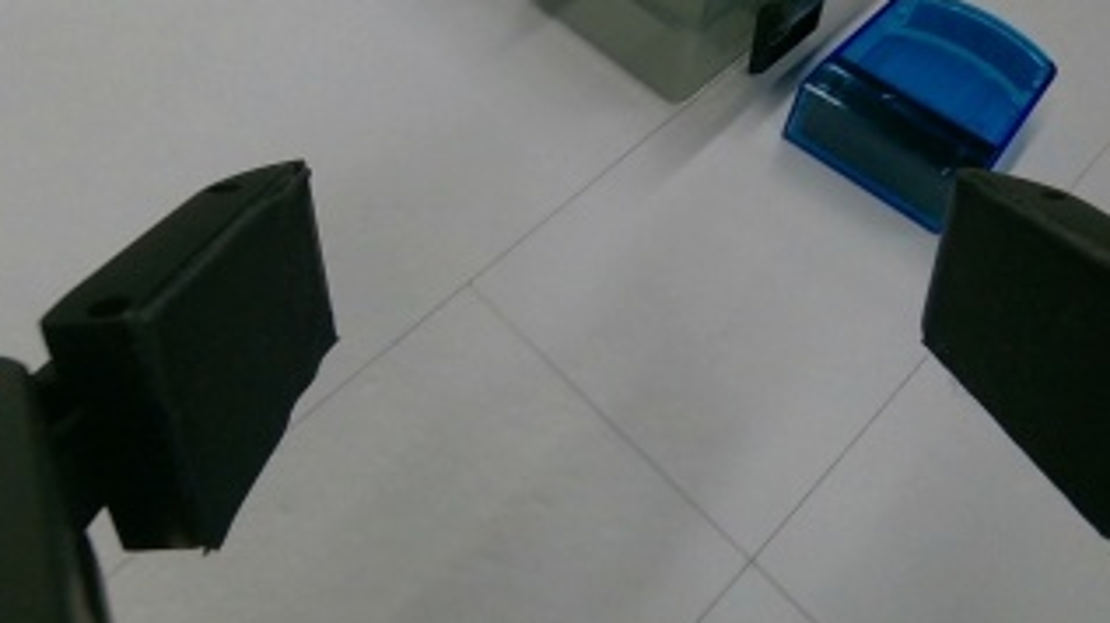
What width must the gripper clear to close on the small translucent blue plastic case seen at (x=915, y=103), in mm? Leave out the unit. 49
